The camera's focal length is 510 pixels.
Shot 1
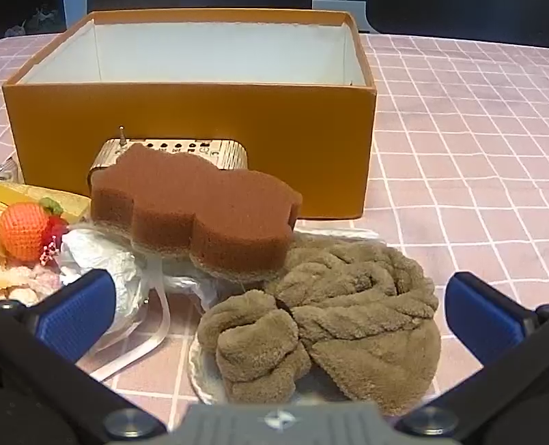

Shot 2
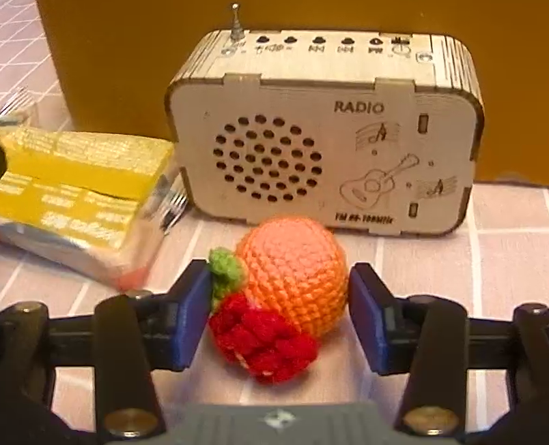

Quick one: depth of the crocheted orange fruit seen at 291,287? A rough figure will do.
about 13 centimetres
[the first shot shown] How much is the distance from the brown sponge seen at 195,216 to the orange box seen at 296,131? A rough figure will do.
about 12 centimetres
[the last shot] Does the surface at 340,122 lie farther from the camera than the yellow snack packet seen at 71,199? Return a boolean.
false
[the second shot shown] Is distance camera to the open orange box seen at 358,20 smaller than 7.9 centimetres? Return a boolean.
false
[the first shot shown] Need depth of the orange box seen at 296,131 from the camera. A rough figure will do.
about 36 centimetres
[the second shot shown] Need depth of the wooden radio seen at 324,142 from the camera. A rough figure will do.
about 18 centimetres
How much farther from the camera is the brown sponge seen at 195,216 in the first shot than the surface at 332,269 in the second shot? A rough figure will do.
14 centimetres
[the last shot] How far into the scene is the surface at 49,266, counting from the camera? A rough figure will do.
about 21 centimetres
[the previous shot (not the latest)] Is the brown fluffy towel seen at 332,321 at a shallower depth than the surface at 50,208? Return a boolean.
true
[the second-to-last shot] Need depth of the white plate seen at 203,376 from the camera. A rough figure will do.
about 29 centimetres
